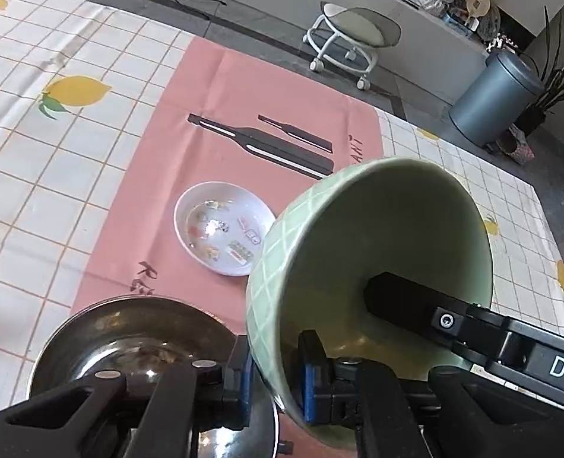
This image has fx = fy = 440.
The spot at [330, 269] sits 0.16 meters from the camera.
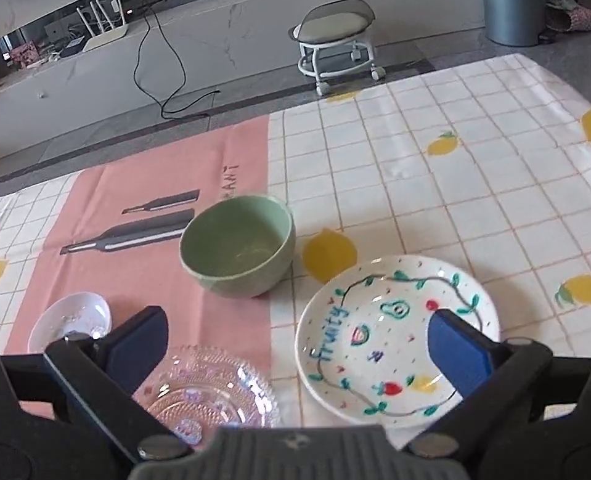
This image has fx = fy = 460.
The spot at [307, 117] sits 0.58 meters from the camera.
